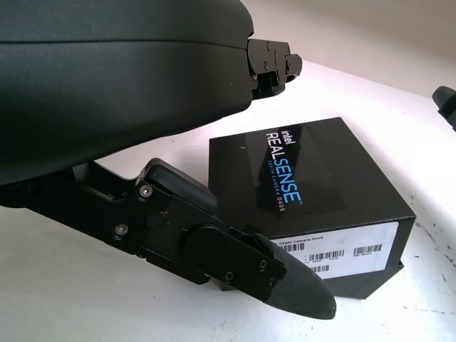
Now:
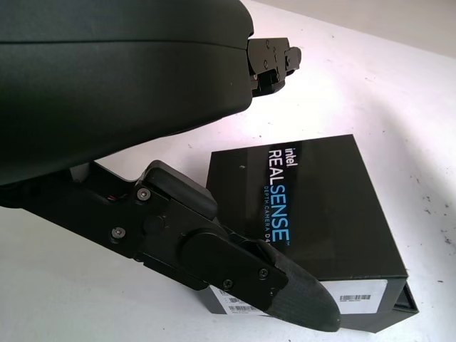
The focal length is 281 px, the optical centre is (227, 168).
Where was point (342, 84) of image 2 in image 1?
[308, 100]
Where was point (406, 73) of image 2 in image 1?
[361, 95]
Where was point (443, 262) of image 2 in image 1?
[416, 241]
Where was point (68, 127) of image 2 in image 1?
on the gripper
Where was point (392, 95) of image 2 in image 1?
[352, 111]
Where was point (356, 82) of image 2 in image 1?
[320, 99]
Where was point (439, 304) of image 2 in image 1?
[419, 275]
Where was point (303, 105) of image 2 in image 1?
[275, 113]
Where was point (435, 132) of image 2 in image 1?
[392, 140]
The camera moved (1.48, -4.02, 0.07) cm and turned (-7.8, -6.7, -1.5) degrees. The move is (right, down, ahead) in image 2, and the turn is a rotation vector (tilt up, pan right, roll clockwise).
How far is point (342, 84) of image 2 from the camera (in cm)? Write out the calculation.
Same point in image 1: (308, 100)
Lens distortion: small
Without the rotation = (308, 100) rotated by (7.8, 6.7, 1.5) degrees = (352, 57)
Parallax in y = 57 - 84 = -27 px
Pixels from centre = 57 - 168 = -111 px
Depth = (focal length · move down - pixels from centre · move ahead) / parallax = (281 · (-4.02) - (-111) · 0.07) / (-27) = (-1129.62 - (-7.77)) / (-27) = -1121.85 / (-27) = 41.5 cm
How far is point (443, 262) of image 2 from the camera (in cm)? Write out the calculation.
Same point in image 1: (416, 241)
Lens distortion: small
Without the rotation = (416, 241) rotated by (7.8, 6.7, 1.5) degrees = (460, 212)
Parallax in y = 212 - 262 = -50 px
Pixels from centre = 212 - 168 = 44 px
Depth = (focal length · move down - pixels from centre · move ahead) / parallax = (281 · (-4.02) - 44 · 0.07) / (-50) = (-1129.62 - 3.08) / (-50) = -1132.7 / (-50) = 22.7 cm
